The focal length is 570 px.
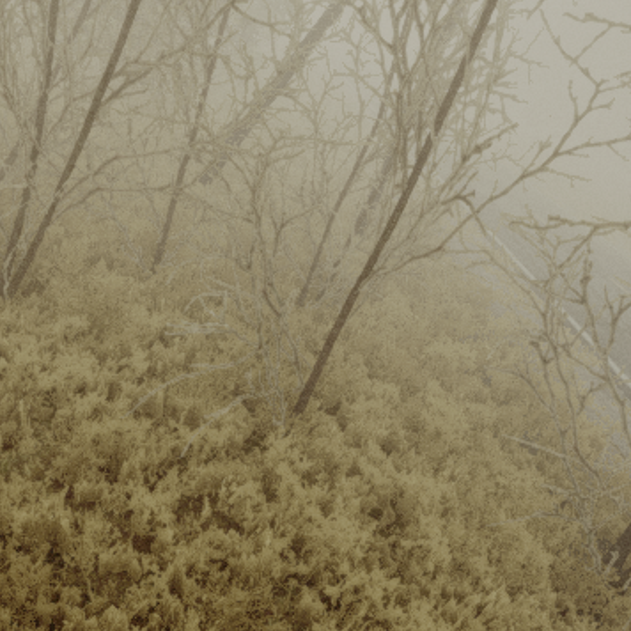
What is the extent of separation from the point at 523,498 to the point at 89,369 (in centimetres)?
495

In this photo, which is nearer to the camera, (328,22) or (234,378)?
(234,378)

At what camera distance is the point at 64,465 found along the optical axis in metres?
5.10

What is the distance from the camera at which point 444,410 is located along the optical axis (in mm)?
7624

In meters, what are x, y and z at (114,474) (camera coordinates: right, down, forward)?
(-1.88, 1.43, 5.52)

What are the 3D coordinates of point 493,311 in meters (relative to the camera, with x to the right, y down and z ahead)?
(3.74, -0.18, 12.17)

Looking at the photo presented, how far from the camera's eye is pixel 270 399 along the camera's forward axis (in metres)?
6.85

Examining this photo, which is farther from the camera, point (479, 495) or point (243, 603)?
point (479, 495)

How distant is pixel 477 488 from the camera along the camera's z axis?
21.7 feet

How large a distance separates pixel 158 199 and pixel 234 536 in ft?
20.0

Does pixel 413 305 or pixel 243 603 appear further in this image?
pixel 413 305

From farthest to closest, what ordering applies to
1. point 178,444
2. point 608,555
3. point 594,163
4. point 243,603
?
point 594,163
point 608,555
point 178,444
point 243,603

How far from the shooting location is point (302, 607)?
5.11m

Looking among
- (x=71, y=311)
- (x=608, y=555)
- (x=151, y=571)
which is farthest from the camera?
(x=608, y=555)

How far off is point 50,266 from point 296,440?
12.3ft

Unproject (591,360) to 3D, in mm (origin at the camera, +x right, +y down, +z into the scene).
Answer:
(5460, 807, 11659)

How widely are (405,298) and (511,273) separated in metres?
4.33

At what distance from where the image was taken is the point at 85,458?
17.7ft

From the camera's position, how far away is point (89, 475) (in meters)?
5.19

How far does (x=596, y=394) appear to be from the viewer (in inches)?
420

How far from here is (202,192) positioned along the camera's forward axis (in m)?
10.9

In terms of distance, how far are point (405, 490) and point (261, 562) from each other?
1802mm
